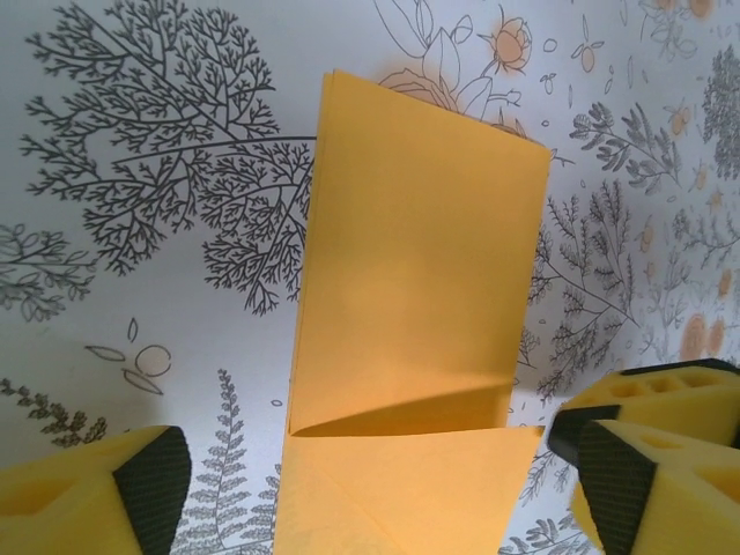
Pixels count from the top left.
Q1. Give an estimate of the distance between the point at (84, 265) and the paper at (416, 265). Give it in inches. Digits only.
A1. 3.5

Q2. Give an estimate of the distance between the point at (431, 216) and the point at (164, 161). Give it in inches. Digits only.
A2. 3.1

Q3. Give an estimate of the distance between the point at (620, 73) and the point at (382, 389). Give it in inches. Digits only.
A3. 6.7

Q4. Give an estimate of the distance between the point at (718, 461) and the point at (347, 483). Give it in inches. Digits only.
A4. 3.8

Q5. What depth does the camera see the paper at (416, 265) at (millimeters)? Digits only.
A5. 141

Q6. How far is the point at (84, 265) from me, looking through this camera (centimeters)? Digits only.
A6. 9.0

